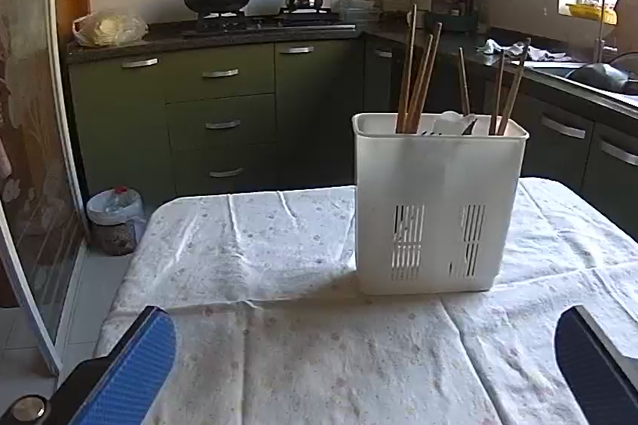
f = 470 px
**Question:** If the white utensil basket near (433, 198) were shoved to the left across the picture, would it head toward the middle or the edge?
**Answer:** The middle.

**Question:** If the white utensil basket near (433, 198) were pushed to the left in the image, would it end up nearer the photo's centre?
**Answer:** Yes.

